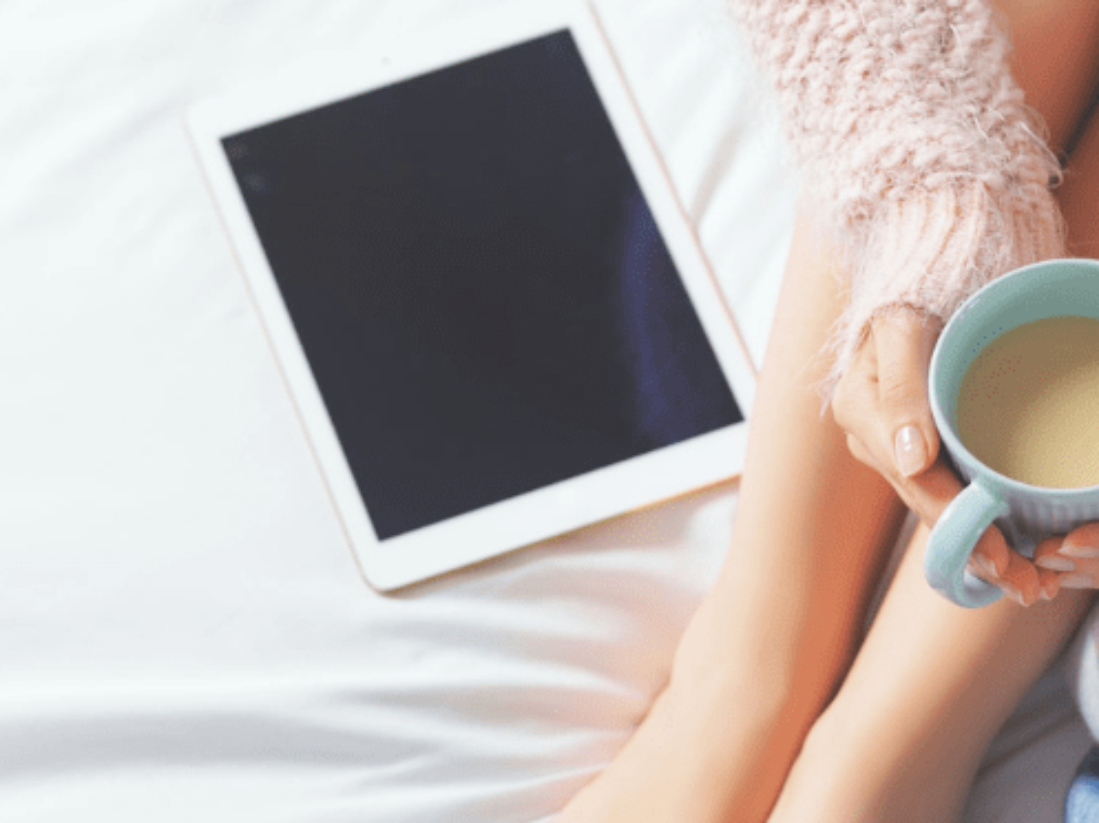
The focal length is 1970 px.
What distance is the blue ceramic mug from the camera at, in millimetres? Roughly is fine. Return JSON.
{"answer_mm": 584}

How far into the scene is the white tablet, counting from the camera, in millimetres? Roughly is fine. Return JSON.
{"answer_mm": 894}

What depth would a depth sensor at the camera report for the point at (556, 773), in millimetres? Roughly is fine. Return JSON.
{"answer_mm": 812}

